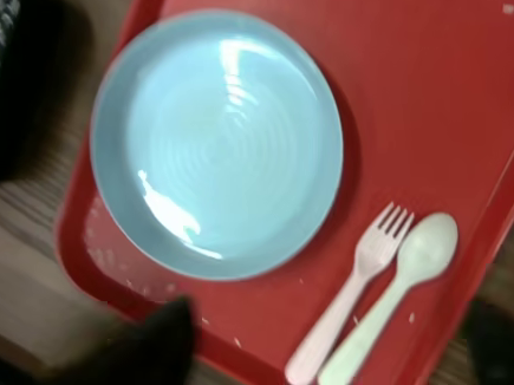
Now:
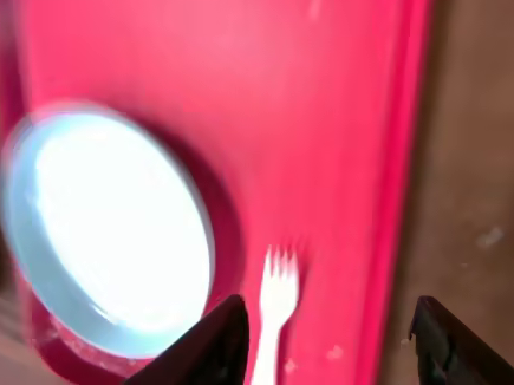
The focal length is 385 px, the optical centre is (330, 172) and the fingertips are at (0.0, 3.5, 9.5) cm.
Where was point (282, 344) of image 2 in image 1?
[367, 298]
